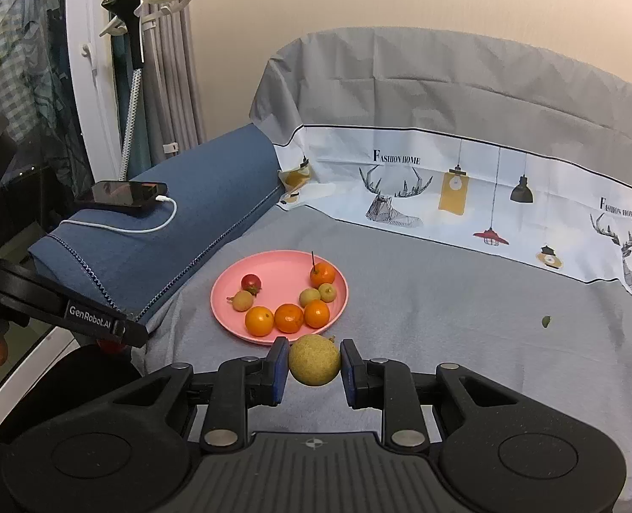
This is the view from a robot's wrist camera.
[INFO] round yellow-brown fruit position in the image: column 314, row 360
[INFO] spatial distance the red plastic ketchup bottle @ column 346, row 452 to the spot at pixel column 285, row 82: not in this picture
[INFO] lens-to-pink plate distance: 20.7 in
